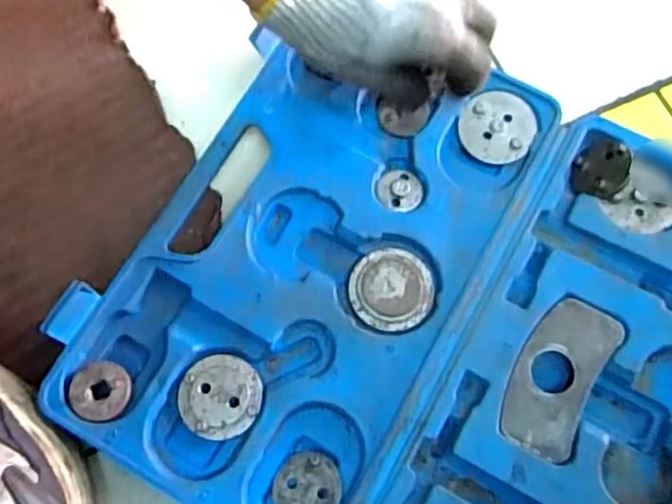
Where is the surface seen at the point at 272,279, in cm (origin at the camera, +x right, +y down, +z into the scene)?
(-4.0, 1.7, 42.9)

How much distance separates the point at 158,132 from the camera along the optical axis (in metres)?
0.488

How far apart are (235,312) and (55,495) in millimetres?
142

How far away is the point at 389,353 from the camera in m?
0.413

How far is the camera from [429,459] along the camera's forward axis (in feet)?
1.323

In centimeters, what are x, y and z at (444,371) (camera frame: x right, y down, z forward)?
(6.4, 7.1, 40.5)

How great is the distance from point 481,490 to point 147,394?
20.4 cm

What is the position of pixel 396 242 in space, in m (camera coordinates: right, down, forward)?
(0.039, -0.006, 0.440)

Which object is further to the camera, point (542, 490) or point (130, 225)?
point (130, 225)

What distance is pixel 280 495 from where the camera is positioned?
0.397m

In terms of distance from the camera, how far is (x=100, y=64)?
0.504m

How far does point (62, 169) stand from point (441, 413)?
0.312 m

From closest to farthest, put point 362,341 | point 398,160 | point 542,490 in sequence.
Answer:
point 542,490
point 362,341
point 398,160

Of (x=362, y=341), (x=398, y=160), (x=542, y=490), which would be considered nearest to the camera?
(x=542, y=490)

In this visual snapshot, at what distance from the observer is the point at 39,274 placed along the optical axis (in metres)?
0.465

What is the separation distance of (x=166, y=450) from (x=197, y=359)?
5.6 centimetres

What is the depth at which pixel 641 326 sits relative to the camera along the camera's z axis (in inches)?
16.07

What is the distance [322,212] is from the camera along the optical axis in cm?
45.4

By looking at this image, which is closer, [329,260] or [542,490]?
[542,490]

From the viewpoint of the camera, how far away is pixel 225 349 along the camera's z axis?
1.383ft

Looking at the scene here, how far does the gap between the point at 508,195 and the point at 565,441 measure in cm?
15.8

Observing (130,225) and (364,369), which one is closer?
(364,369)

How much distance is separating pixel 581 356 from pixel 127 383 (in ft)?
0.893
